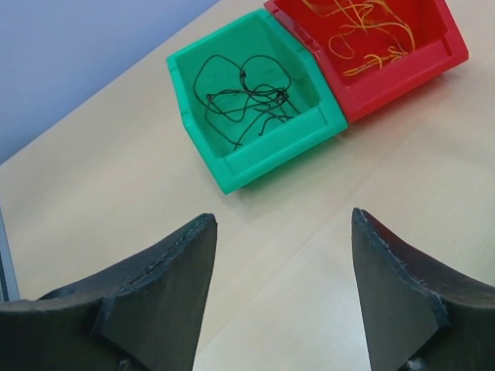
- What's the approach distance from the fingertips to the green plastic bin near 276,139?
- 14.5cm.
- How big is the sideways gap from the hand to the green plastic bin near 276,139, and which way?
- Left 1.1cm.
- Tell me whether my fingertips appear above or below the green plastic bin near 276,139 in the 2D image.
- Below.
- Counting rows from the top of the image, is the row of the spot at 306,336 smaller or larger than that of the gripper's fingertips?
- Larger.
